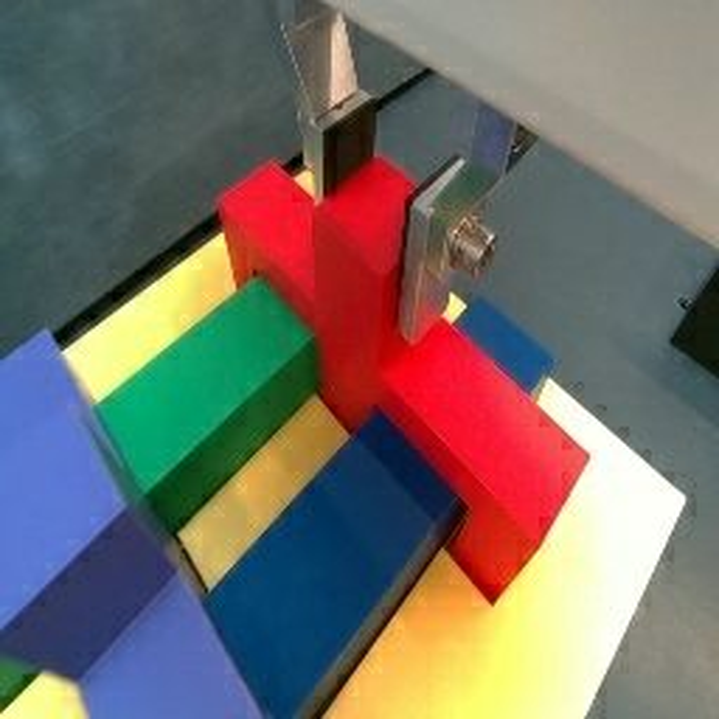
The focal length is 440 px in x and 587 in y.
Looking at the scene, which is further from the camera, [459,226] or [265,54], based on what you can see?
[265,54]

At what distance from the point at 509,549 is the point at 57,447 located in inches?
4.85

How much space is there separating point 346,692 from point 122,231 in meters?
0.262

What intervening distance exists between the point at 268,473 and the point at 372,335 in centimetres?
7.2

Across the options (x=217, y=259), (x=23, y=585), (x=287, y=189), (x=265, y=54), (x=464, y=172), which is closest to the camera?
(x=23, y=585)

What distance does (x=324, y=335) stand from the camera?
0.162m

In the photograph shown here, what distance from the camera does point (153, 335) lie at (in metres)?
0.213

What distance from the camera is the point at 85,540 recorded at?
9.0 centimetres

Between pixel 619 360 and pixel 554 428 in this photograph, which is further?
pixel 619 360

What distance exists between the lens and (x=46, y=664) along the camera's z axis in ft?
0.316

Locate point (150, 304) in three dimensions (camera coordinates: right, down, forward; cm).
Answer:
(-10.2, -2.2, 22.2)

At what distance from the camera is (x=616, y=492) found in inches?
6.78

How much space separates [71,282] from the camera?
28.2cm

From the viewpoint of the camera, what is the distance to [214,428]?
0.158 meters

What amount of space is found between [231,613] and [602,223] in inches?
12.93

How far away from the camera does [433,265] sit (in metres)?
0.110

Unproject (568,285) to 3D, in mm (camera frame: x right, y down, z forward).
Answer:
(149, -40, 300)

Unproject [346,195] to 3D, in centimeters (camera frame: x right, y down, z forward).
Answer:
(-0.1, -3.8, 13.2)

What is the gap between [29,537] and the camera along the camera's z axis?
9.1cm

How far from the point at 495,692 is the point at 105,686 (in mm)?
115

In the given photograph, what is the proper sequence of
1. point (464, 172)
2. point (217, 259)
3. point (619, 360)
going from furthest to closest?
point (619, 360) → point (217, 259) → point (464, 172)
